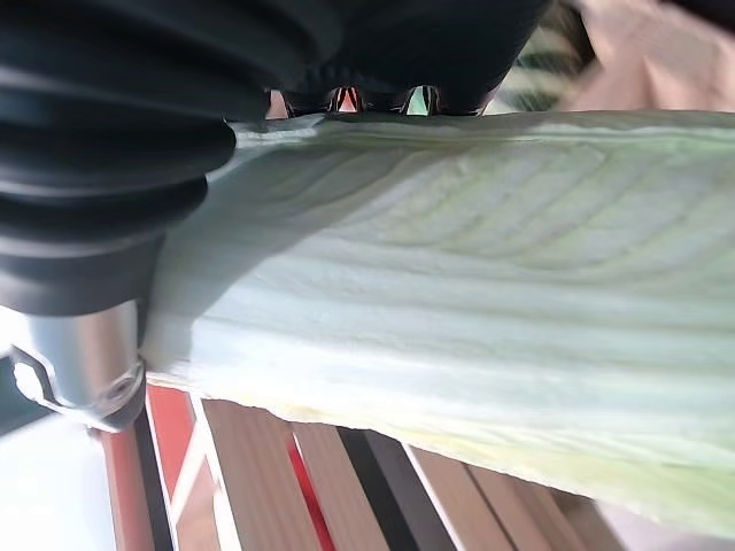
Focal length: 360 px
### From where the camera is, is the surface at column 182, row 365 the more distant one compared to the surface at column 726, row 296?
Yes

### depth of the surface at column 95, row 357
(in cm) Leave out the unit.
7.6

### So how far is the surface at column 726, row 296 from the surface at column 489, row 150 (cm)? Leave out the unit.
5.3

